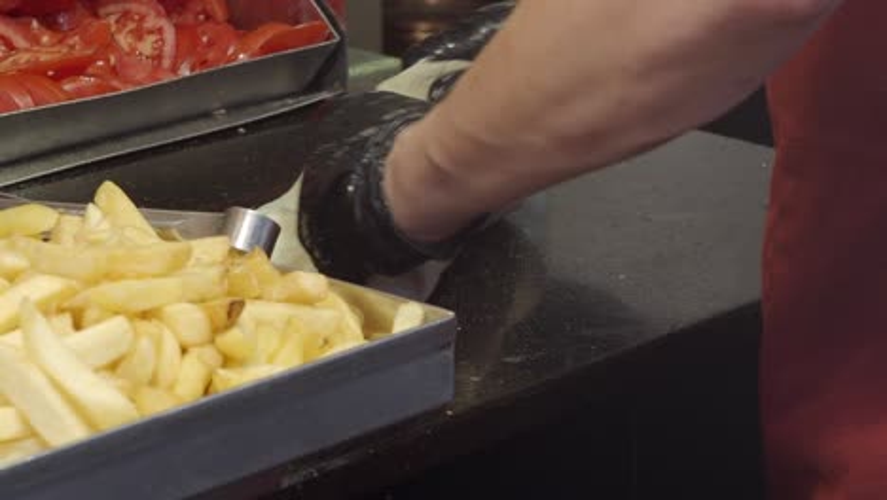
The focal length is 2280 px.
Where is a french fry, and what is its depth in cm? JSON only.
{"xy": [72, 374], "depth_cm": 98.7}
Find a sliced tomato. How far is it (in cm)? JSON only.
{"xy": [281, 38], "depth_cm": 180.1}
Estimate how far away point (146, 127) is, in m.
1.656
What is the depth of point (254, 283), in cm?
108.9
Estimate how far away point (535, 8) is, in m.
1.029
